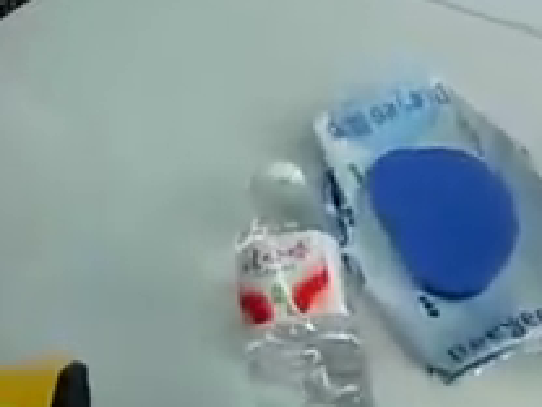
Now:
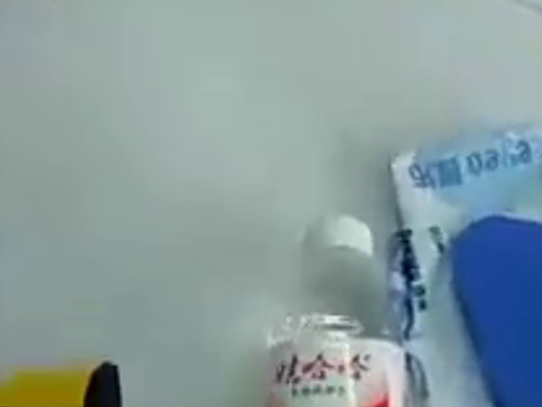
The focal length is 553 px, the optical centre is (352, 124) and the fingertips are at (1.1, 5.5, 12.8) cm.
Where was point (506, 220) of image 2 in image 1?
[408, 150]
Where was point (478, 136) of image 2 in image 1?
[377, 95]
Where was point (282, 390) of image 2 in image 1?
[249, 276]
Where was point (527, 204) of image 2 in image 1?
[423, 137]
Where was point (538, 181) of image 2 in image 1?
[429, 120]
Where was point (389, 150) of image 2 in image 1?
[309, 117]
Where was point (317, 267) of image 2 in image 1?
[263, 202]
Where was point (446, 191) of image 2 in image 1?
[359, 139]
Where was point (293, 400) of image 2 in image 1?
[258, 280]
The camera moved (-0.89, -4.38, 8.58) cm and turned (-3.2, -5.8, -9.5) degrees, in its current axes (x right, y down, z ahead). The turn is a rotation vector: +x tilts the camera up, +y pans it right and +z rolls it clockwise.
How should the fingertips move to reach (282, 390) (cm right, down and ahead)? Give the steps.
Match in image 1: (249, 276)
Lens distortion: too large to triangulate
Depth by eye ≈ 18.1 cm
Right of the camera ≈ -2.5 cm
Down from the camera ≈ 9.5 cm
From the fingertips = (right, down, depth) - fingertips = (-2.5, 9.5, 18.1) - (1.1, 5.5, 12.8) = (-3.6, 4.0, 5.3) cm
Between the fingers? no
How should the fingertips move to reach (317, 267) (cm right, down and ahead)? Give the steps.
Match in image 1: (263, 202)
Lens distortion: small
Without the rotation = (263, 202) rotated by (3.2, 5.8, 9.5) degrees = (311, 159)
Disparity in y = 159 - 267 = -108 px
Pixels from centre = 159 - 124 = 35 px
Depth = (focal length * move down - pixels from centre * move ahead) / disparity = (553 * (-4.38) - 35 * 8.58) / (-108) = (-2422.14 - 300.3) / (-108) = -2722.44 / (-108) = 25.2 cm
Right of the camera ≈ -1.6 cm
Down from the camera ≈ 6.7 cm
From the fingertips = (right, down, depth) - fingertips = (-1.6, 6.7, 25.2) - (1.1, 5.5, 12.8) = (-2.7, 1.2, 12.4) cm
Between the fingers? no
